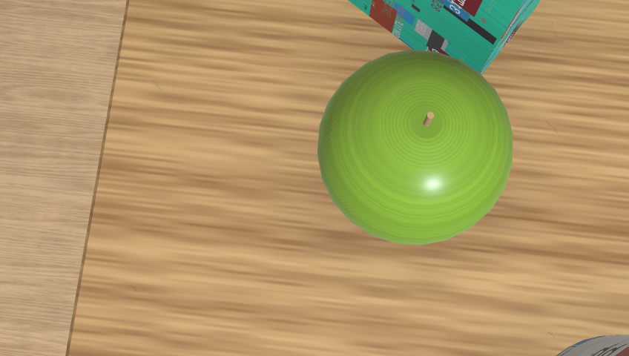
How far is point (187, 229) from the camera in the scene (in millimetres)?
353

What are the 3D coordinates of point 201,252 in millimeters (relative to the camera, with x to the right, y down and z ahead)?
(-51, 34, 351)

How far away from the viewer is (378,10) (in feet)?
1.180

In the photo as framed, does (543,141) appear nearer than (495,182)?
No

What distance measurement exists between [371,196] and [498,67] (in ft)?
0.380

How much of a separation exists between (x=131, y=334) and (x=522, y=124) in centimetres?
20.2

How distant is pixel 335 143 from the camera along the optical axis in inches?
11.83

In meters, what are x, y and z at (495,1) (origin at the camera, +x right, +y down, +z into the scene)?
(0.066, -0.064, 0.282)

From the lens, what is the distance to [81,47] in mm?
1207

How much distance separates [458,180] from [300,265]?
94 millimetres

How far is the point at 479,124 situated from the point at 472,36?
0.046 meters

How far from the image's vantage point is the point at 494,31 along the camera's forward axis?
301mm

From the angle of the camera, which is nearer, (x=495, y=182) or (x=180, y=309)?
(x=495, y=182)

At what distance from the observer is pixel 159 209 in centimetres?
35.5

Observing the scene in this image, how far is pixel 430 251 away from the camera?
351mm

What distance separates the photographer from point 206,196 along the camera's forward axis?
14.01 inches

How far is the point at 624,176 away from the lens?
0.358 m

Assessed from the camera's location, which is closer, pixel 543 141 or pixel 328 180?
pixel 328 180

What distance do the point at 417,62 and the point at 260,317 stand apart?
13.2cm

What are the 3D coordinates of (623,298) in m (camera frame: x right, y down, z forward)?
(0.138, 0.054, 0.347)

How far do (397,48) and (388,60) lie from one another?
0.068m
